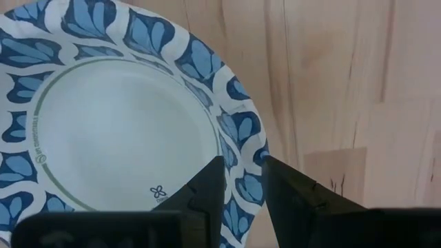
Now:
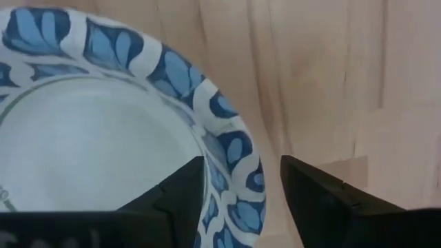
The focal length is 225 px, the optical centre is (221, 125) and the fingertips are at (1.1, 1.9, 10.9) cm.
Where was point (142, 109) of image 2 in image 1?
[165, 90]
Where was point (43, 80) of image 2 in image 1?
[83, 60]
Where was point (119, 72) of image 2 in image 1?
[151, 56]
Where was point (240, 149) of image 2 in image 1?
[250, 127]
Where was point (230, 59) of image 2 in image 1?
[246, 50]
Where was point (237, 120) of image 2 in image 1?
[249, 103]
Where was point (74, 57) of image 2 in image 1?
[115, 41]
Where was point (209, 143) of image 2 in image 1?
[223, 122]
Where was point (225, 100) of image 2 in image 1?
[240, 84]
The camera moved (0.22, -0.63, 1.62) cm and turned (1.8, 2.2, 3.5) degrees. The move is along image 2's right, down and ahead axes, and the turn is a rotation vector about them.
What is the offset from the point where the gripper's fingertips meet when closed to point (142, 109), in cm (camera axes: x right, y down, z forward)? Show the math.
Match in image 1: (165, 90)
Lens distortion: small
Corrected for the turn = (165, 90) rotated by (-1.8, -2.2, -3.5) degrees = (154, 101)
Shift in x = 154 - 142 = 12 px
Pixels from centre = 154 - 221 = -67 px
Depth = (focal length * move right - pixels from centre * move ahead) / shift = (225 * 0.22 - (-67) * 1.62) / 12 = (49.5 - (-108.54)) / 12 = 158.04 / 12 = 13.2 cm
Right of the camera = (x - centre x) * depth / focal length = (142 - 221) * 13.2 / 225 = -4.6 cm
Down from the camera = (y - centre y) * depth / focal length = (109 - 125) * 13.2 / 225 = -0.9 cm
Offset = (right, down, depth) - fingertips = (-4.6, -0.9, 13.2) - (1.1, 1.9, 10.9) = (-5.7, -2.8, 2.3) cm
If I closed now, would that point be between the fingertips? no
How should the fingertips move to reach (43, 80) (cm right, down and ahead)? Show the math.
Match in image 1: (83, 60)
Lens distortion: small
Corrected for the turn = (83, 60) rotated by (-1.8, -2.2, -3.5) degrees = (68, 75)
Shift in x = 68 - 43 = 25 px
Pixels from centre = 68 - 221 = -153 px
Depth = (focal length * move right - pixels from centre * move ahead) / shift = (225 * 0.22 - (-153) * 1.62) / 25 = (49.5 - (-247.86)) / 25 = 297.36 / 25 = 11.9 cm
Right of the camera = (x - centre x) * depth / focal length = (43 - 221) * 11.9 / 225 = -9.4 cm
Down from the camera = (y - centre y) * depth / focal length = (80 - 125) * 11.9 / 225 = -2.4 cm
Offset = (right, down, depth) - fingertips = (-9.4, -2.4, 11.9) - (1.1, 1.9, 10.9) = (-10.5, -4.3, 1.0) cm
If I closed now, would that point be between the fingertips? no
